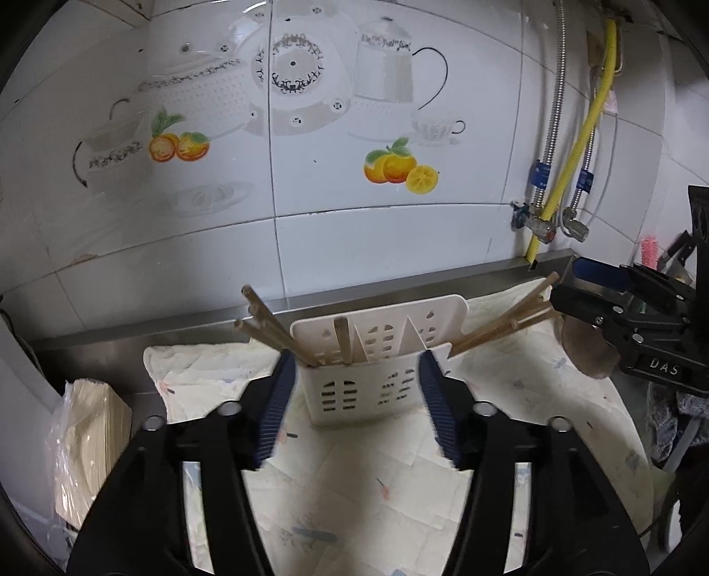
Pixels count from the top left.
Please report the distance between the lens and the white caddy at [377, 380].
Close to 0.255 m.
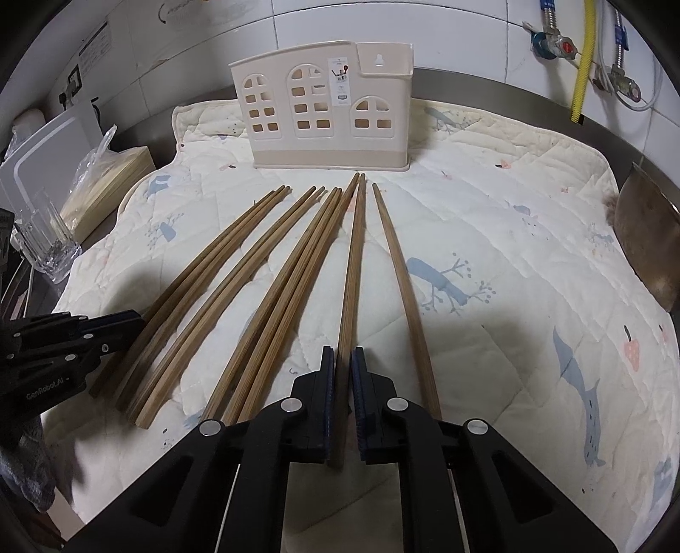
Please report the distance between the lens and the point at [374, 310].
Close to 0.146 m.
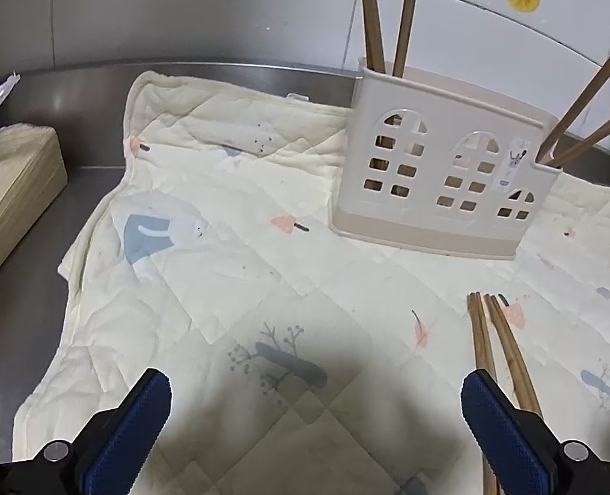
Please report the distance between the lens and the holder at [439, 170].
Close to 0.268 m.
